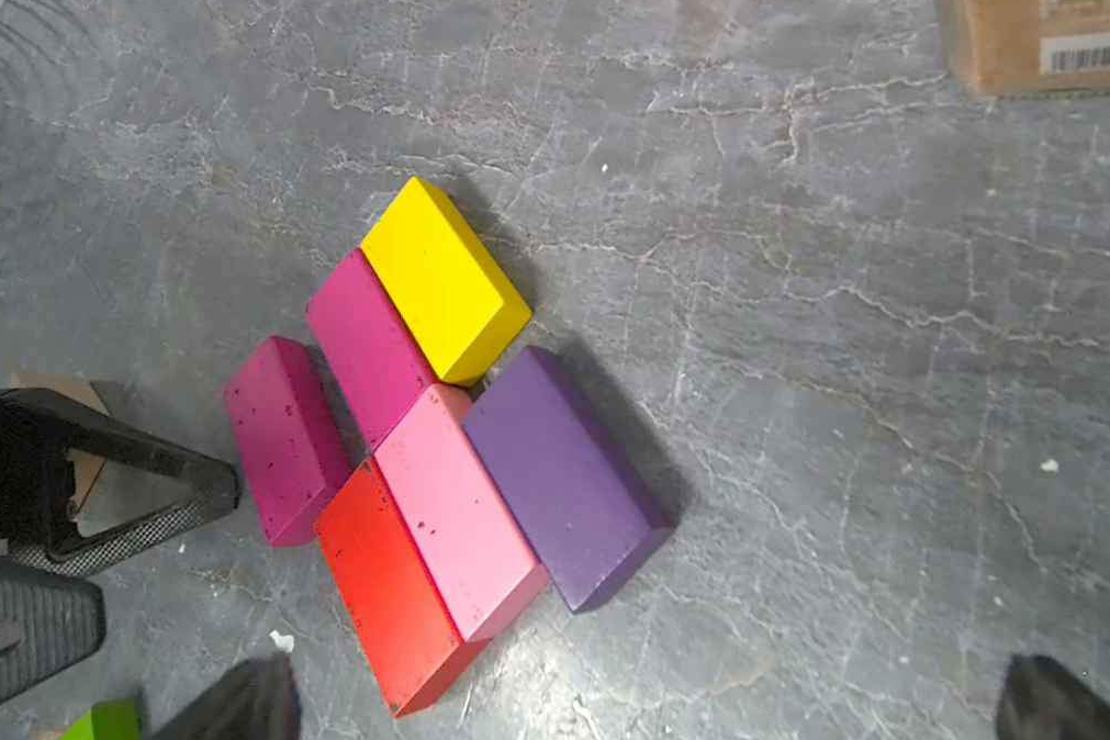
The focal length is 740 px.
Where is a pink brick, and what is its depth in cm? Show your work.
Location: (292, 452)
Edges: (258, 348), (315, 519)
Span in the image = sqrt((315 - 258)^2 + (519 - 348)^2) = 180 px
Actual span: about 6.1 cm
Distance from the camera = focal length * actual span / span in the image = 740 * 6.1 / 180 = 25.1 cm
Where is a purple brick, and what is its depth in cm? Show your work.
Location: (593, 520)
Edges: (497, 378), (628, 578)
Span in the image = sqrt((628 - 497)^2 + (578 - 378)^2) = 239 px
Actual span: about 6.1 cm
Distance from the camera = focal length * actual span / span in the image = 740 * 6.1 / 239 = 18.9 cm
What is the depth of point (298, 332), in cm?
27.0
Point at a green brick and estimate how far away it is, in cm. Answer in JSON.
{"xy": [102, 736], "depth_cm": 24.8}
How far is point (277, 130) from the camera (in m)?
0.307
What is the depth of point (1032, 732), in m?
0.092
